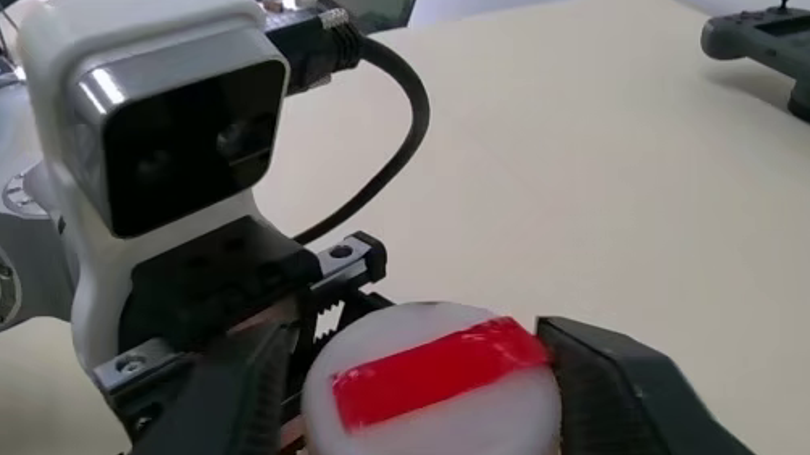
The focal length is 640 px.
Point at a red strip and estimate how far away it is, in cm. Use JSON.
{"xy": [388, 388], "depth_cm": 9.6}
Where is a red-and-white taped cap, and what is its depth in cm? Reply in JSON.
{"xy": [431, 400], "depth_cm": 9.4}
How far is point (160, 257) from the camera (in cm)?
15.5
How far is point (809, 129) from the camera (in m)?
0.52
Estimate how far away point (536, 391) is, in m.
0.09
